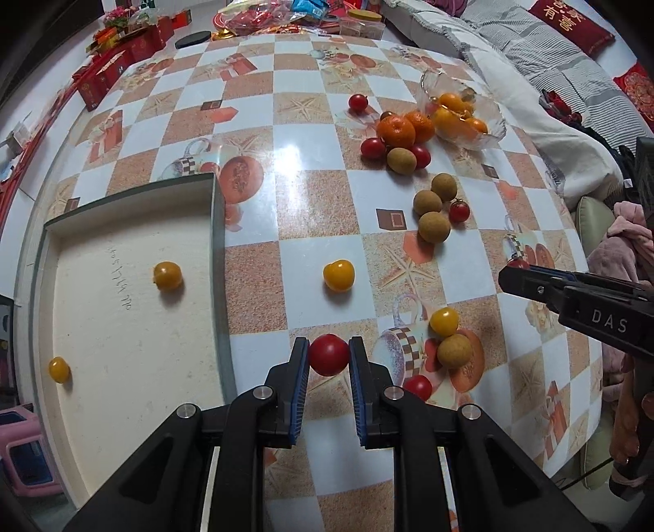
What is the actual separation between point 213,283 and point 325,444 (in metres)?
0.131

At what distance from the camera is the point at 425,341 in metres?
0.178

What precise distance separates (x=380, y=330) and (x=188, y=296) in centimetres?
14.1

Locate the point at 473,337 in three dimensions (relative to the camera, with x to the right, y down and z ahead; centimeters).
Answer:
(12.2, 4.9, 18.4)

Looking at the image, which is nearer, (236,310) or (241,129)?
(236,310)

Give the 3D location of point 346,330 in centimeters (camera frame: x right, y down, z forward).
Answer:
(1.2, 3.5, 17.3)

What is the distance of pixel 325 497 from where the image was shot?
136 mm

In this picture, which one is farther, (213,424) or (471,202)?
(471,202)

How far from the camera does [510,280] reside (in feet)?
0.457

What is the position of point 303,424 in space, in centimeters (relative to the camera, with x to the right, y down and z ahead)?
(-1.8, 9.9, 15.1)

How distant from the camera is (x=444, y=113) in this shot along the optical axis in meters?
0.203

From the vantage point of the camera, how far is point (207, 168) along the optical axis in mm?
194

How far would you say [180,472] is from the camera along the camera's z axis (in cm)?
4.0

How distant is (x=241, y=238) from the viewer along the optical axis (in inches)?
7.12

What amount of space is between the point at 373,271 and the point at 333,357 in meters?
0.094

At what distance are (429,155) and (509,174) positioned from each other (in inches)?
5.95

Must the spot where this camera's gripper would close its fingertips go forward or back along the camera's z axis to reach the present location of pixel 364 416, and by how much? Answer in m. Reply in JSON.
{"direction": "back", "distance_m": 0.062}

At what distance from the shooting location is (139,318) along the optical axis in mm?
148

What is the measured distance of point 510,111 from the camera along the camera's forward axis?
30.2 centimetres

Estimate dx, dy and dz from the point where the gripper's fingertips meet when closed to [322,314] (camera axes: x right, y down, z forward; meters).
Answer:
(-0.005, -0.011, 0.043)

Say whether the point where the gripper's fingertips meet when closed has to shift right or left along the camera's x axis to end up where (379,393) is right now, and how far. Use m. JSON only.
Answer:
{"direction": "right", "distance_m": 0.017}

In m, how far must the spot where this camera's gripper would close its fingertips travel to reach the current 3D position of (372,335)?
0.054

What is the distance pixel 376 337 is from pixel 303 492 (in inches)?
5.20

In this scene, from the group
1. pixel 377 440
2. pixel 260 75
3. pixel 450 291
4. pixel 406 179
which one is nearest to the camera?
pixel 377 440

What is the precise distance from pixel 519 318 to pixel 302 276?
0.694 feet

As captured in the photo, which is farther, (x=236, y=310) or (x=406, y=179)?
(x=406, y=179)

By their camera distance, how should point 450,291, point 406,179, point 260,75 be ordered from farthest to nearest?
point 260,75 → point 406,179 → point 450,291
